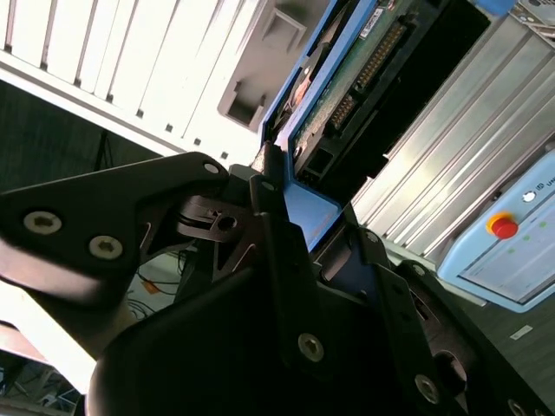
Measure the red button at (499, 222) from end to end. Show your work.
Actual size ≈ 3.5 cm
Edges: (495, 214), (508, 237)
Apparent size = √((508 − 495)² + (237 − 214)²) = 26 px
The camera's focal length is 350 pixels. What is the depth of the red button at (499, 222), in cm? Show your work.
Distance from the camera = focal length × actual size ÷ apparent size = 350 × 3.5 ÷ 26 = 47.1 cm
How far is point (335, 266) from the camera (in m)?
0.131
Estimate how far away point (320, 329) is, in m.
0.073
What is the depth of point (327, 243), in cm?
14.1
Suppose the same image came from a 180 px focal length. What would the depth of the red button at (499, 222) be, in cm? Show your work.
Distance from the camera = focal length × actual size ÷ apparent size = 180 × 3.5 ÷ 26 = 24.2 cm
